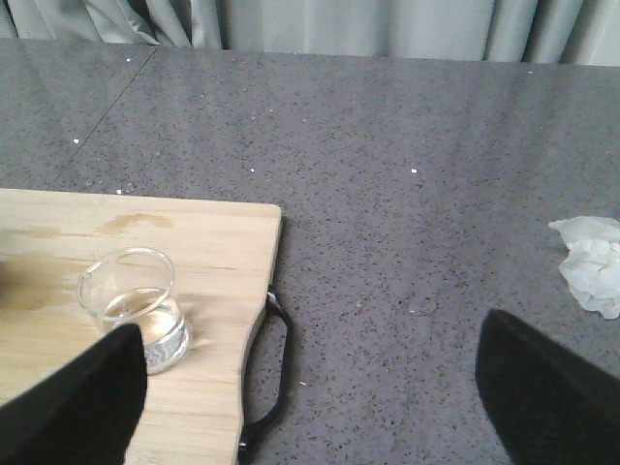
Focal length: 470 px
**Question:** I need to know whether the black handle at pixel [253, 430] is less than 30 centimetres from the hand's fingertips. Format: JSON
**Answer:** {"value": true}

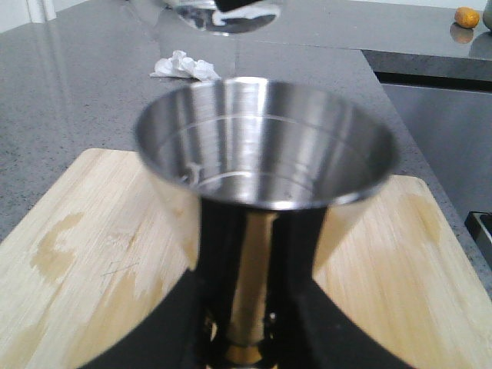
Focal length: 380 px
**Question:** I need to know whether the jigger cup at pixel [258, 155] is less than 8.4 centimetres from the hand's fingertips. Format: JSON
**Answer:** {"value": true}

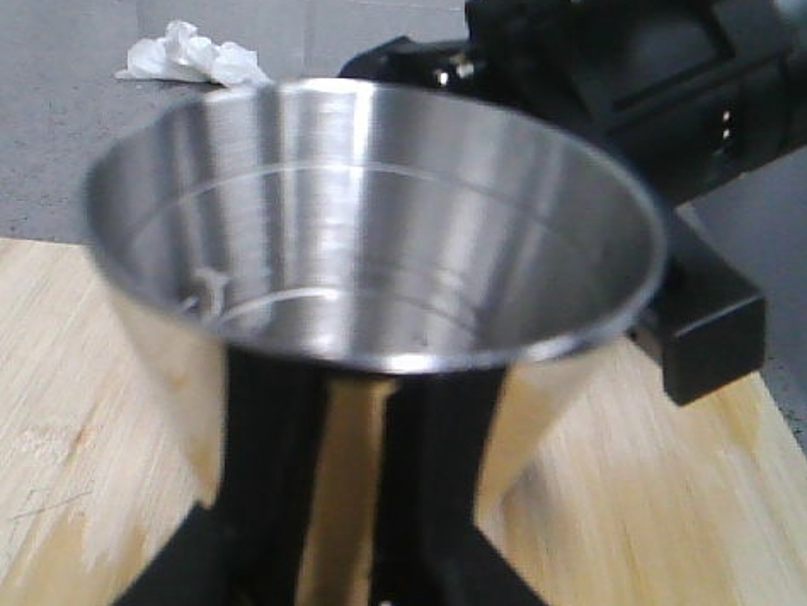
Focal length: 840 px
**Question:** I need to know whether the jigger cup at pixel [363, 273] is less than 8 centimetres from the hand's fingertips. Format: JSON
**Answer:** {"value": true}

